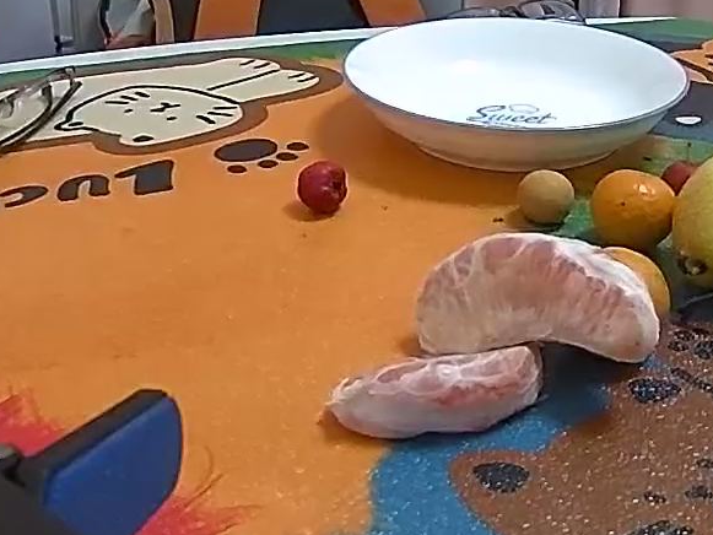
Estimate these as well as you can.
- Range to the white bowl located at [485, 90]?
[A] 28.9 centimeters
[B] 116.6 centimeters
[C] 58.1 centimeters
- [C]
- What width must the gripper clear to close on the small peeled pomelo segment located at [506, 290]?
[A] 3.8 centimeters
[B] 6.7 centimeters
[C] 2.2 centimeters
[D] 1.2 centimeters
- [A]
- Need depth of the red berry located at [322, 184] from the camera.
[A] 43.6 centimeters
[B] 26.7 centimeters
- [A]
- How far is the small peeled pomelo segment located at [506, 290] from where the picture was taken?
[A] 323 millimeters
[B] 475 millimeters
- [A]
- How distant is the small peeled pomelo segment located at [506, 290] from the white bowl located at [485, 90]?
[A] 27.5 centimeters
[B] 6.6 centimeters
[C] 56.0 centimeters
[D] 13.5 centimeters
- [A]
